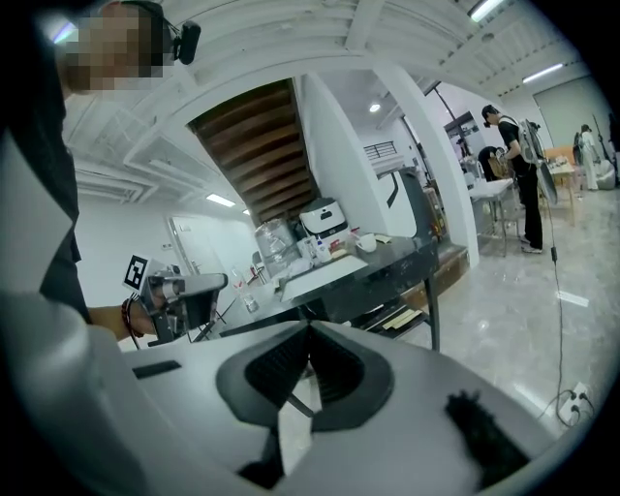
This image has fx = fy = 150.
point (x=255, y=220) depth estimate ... 2.86 m
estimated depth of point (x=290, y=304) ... 0.56 m
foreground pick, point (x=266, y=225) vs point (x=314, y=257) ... point (x=314, y=257)
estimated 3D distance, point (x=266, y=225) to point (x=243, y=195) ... 0.92 m
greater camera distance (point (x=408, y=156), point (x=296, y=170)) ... point (x=408, y=156)
